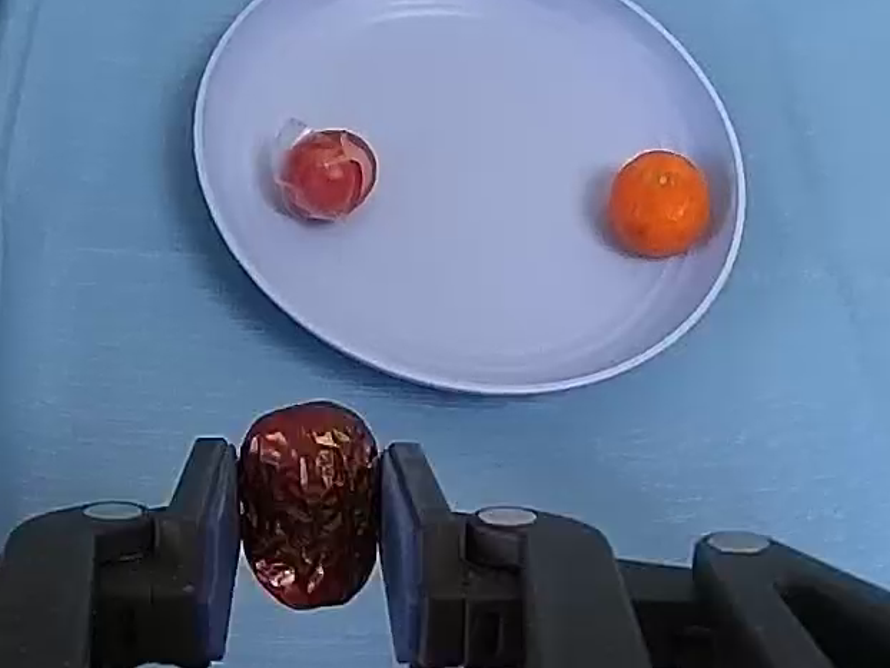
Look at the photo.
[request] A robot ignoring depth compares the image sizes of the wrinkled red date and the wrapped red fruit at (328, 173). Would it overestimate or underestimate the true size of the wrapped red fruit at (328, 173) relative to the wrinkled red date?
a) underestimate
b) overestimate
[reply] a
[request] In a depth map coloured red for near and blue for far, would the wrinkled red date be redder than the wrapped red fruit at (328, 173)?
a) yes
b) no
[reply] a
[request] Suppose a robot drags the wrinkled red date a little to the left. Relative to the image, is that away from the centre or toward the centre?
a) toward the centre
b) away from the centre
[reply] b
